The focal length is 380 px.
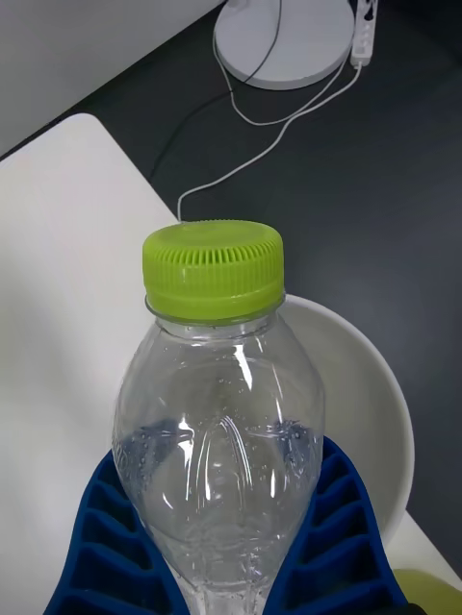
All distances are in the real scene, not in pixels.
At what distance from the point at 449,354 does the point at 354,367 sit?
3.484ft

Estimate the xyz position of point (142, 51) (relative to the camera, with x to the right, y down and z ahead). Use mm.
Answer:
(-377, -1163, 1674)

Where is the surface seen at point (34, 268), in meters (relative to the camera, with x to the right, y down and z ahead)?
(-0.301, -0.066, 0.587)

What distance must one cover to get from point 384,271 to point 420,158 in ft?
1.562

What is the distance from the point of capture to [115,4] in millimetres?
1432

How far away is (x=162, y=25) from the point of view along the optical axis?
5.358 feet

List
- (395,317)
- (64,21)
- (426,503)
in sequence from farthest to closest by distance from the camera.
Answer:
(64,21)
(395,317)
(426,503)

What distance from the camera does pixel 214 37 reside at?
1661 millimetres

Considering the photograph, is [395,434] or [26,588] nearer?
[395,434]

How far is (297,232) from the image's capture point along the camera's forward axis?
4.441 ft

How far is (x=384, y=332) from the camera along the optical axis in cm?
122.0

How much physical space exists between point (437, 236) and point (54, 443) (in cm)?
130.5

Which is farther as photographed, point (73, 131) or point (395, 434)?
point (73, 131)

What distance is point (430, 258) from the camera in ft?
4.164

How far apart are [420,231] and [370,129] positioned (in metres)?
0.460

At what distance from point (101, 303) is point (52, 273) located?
9.9 cm

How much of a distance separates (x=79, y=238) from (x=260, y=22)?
5.134ft

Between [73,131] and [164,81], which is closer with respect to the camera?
[73,131]

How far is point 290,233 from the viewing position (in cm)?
135.6

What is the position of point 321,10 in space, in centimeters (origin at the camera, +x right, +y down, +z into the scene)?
(40.2, -127.6, 158.4)

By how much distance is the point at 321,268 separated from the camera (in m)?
1.306

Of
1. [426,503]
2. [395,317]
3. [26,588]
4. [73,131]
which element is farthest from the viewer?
[395,317]

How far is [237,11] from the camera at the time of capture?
1.647 meters
